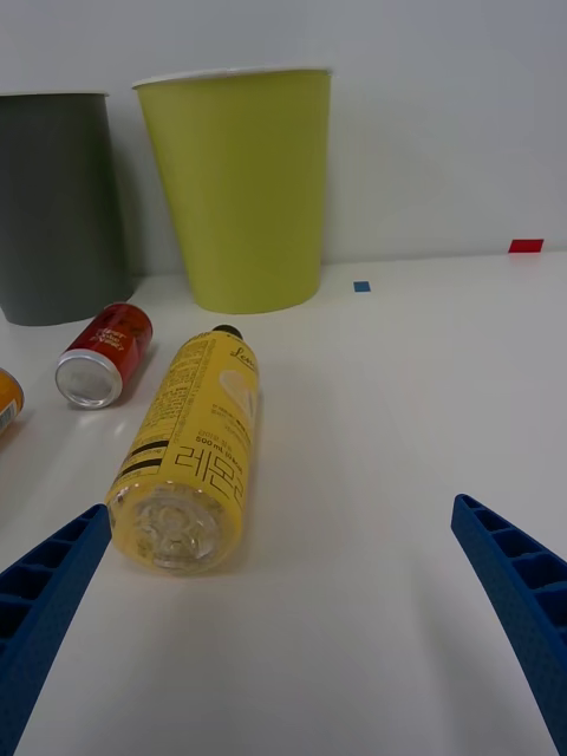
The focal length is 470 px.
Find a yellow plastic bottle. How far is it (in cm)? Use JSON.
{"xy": [195, 449], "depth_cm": 21.5}
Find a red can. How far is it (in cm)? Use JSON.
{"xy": [105, 356], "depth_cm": 35.5}
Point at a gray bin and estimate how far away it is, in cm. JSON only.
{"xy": [53, 207], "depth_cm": 47.6}
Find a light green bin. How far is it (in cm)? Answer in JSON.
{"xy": [242, 190], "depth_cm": 45.2}
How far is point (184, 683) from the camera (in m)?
0.185
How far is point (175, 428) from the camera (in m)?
0.228
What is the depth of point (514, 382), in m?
0.361
